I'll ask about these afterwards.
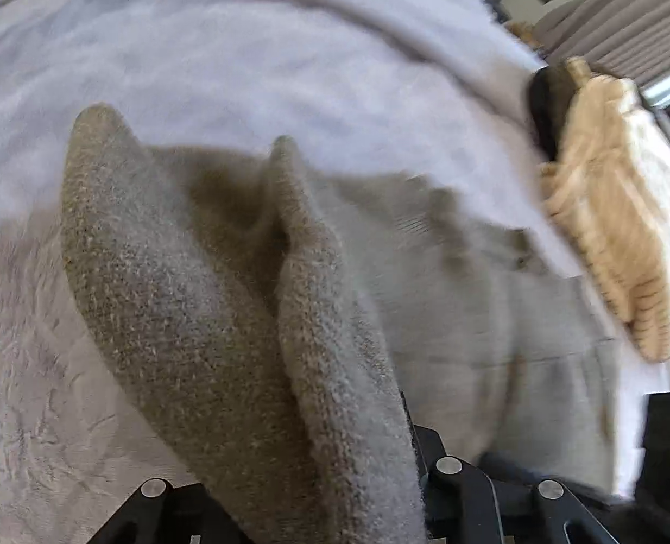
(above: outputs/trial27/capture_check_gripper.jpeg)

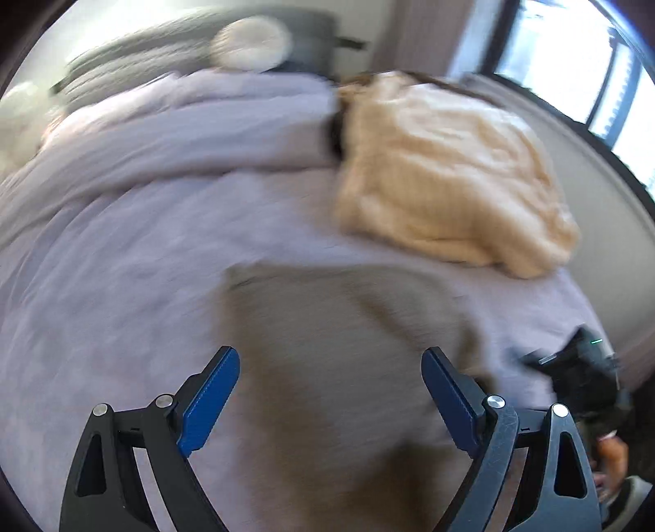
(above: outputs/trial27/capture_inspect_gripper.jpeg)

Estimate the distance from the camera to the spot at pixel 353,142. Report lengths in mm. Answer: 358 millimetres
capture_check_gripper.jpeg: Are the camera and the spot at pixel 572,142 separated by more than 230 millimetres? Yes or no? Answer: yes
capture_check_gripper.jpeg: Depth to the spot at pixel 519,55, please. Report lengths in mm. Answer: 489 millimetres
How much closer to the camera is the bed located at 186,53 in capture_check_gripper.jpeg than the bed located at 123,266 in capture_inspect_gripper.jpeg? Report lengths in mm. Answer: 56 millimetres
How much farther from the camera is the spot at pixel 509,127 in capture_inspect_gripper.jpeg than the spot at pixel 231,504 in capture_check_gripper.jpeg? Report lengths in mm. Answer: 282 millimetres
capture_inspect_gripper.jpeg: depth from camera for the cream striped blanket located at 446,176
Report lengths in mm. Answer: 295 millimetres
